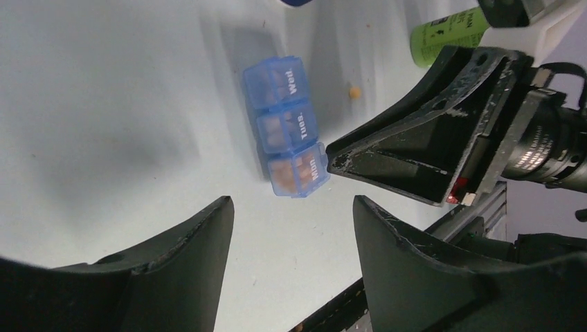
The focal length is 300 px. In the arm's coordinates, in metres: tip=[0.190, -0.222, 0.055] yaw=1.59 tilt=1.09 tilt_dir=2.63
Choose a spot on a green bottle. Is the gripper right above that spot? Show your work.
Green bottle: at (459, 29)
Going straight down, the gripper lands at: (235, 196)
Error right in the image ≈ 0.231 m
Error up in the image ≈ 0.159 m
Image right, in the arm's axes = (cos(yaw), sin(yaw)) = (cos(1.59), sin(1.59)) = (-0.019, 1.000)
Image up, in the arm's axes = (-sin(yaw), cos(yaw)) = (-1.000, -0.019)
Move = error right × image right + error up × image up = 0.231 × (-0.019, 1.000) + 0.159 × (-1.000, -0.019) = (-0.163, 0.228) m
Goal = tip + move = (0.190, -0.222) + (-0.163, 0.228) = (0.027, 0.006) m
Distance to move = √((-0.163)² + 0.228²) = 0.280 m
Lined up (within 0.02 m)? 0.280 ≥ 0.02, so no
